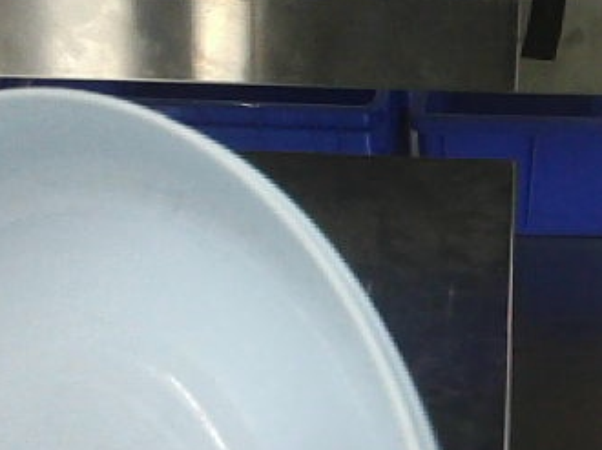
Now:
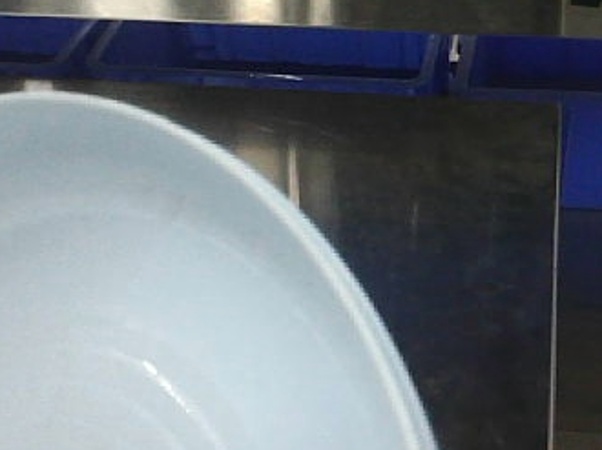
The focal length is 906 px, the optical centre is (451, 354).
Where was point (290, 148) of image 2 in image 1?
hidden
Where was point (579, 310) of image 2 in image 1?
[548, 347]
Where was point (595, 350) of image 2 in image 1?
[566, 392]
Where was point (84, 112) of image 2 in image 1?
moved
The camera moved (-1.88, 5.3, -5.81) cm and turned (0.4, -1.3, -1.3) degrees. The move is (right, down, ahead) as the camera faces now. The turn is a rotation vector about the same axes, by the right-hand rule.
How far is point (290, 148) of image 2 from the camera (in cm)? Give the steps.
Match in image 1: hidden, so can't triangulate
Estimated depth ~ 55.7 cm
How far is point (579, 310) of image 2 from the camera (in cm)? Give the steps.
Match in image 1: (548, 347)
Lens distortion: small
Without the rotation = (548, 347) rotated by (-0.4, 1.3, 1.3) degrees = (569, 356)
Shift in y = 356 - 310 = 46 px
Pixels from centre = 356 - 354 = 2 px
Depth = (focal length * move down - pixels from centre * move ahead) / shift = (906 * 5.3 - 2 * (-5.81)) / 46 = (4801.8 - (-11.62)) / 46 = 4813.42 / 46 = 104.6 cm
